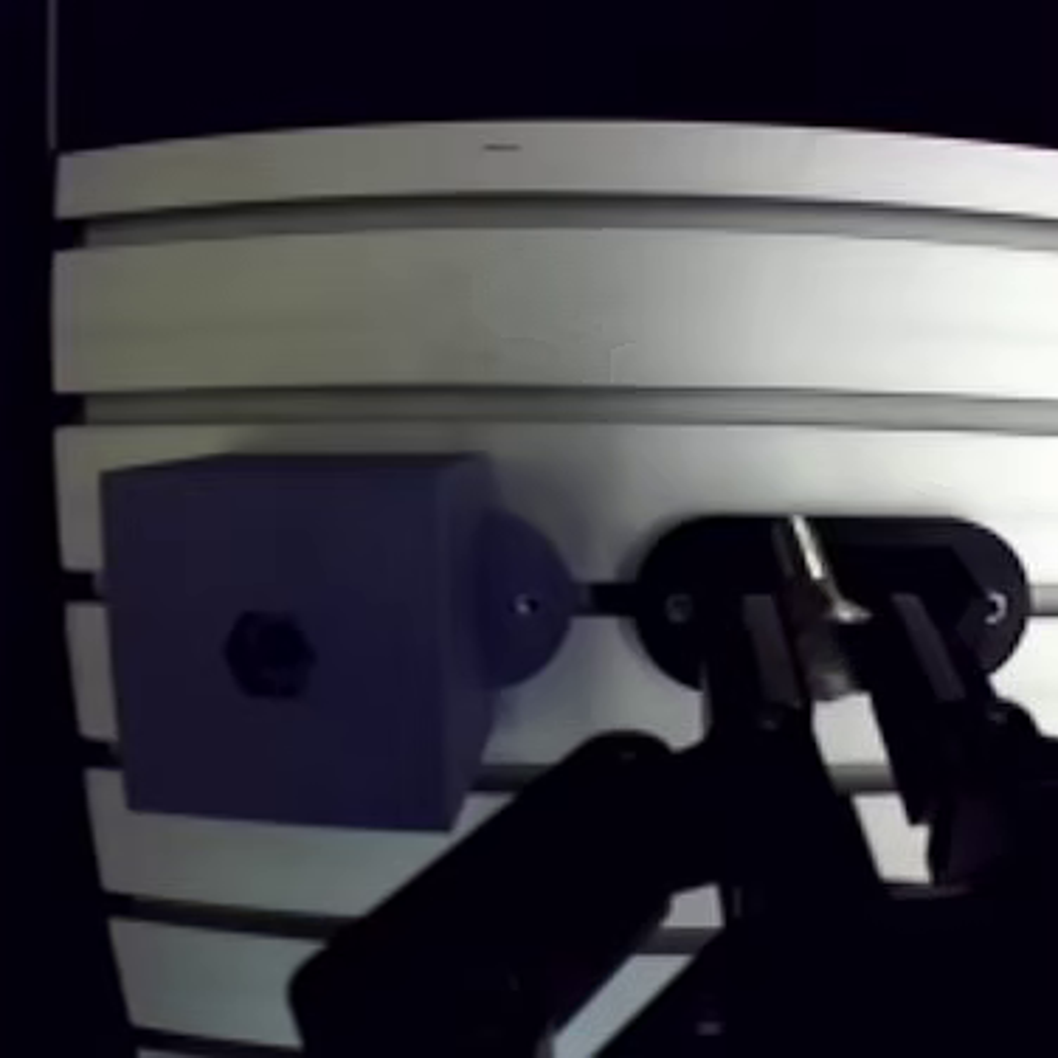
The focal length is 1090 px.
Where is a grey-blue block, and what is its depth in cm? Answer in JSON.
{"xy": [299, 676], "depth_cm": 21.1}
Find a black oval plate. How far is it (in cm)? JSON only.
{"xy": [974, 597], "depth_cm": 26.8}
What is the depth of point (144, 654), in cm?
21.0
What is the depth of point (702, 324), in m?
0.272
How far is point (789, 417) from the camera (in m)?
0.282
